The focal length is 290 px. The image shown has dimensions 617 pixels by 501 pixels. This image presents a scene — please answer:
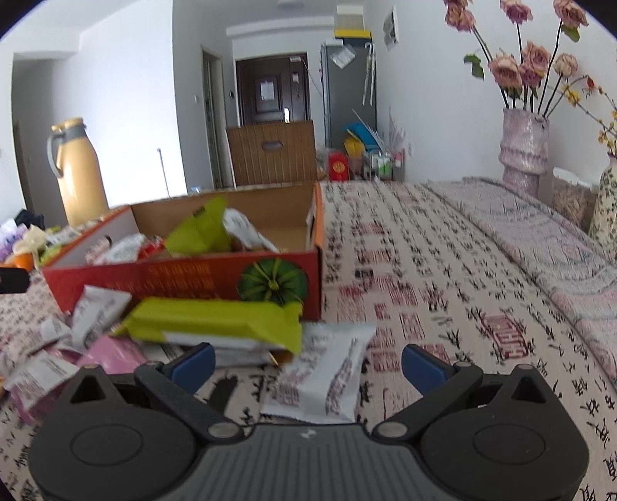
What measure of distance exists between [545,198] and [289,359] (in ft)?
2.37

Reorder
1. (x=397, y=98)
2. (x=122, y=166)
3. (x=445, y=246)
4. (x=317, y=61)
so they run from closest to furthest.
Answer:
(x=445, y=246), (x=397, y=98), (x=122, y=166), (x=317, y=61)

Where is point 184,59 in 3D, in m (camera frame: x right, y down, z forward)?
(-1.313, -2.311, 2.152)

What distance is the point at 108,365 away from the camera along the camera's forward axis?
0.530ft

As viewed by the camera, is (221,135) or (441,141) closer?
(441,141)

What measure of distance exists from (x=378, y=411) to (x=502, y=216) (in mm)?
487

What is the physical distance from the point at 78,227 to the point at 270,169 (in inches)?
33.06

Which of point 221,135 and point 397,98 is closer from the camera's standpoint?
point 397,98

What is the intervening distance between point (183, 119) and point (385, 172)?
2.09m

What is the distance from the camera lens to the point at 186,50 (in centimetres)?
211.5

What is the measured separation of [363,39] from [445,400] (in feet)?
11.17

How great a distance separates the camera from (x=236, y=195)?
40.8 cm

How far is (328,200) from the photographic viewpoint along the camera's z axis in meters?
0.56

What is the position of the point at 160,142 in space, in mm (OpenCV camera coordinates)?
(-1483, -1357, 2360)

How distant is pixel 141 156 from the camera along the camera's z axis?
7.915 feet

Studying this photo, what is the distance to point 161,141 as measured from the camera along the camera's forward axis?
2.36m

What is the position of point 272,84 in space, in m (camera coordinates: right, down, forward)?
(-0.595, -3.157, 3.864)

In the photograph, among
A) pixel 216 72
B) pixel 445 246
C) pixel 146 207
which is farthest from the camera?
pixel 216 72

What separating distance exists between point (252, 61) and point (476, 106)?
4304mm

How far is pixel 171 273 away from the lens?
0.22 meters

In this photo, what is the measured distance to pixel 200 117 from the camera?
2821 mm

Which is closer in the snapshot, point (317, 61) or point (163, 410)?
point (163, 410)

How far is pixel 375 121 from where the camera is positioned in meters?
2.66
